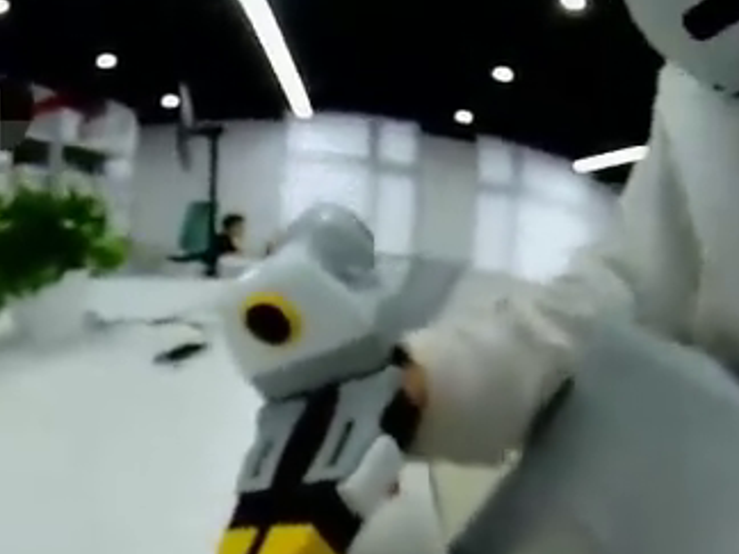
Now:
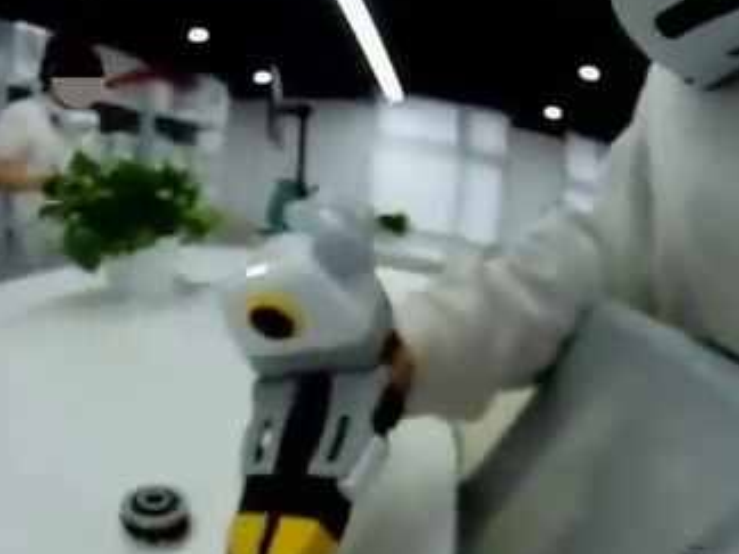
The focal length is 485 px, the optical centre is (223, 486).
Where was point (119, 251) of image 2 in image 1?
[23, 290]
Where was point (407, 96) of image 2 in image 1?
[316, 111]
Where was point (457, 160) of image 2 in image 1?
[368, 173]
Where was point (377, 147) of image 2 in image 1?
[287, 165]
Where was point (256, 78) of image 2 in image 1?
[164, 102]
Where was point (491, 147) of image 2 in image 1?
[403, 157]
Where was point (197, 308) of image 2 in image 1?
[114, 347]
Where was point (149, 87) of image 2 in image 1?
[57, 116]
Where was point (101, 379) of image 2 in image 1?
[4, 449]
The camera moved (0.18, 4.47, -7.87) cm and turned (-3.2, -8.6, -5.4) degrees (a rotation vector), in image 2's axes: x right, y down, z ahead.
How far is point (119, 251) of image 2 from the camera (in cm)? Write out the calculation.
Same point in image 1: (23, 290)
Lens distortion: too large to triangulate
Estimated depth ≈ 81.2 cm
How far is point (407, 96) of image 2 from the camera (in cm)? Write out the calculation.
Same point in image 1: (316, 111)
Lens distortion: too large to triangulate
Estimated depth ≈ 364.3 cm
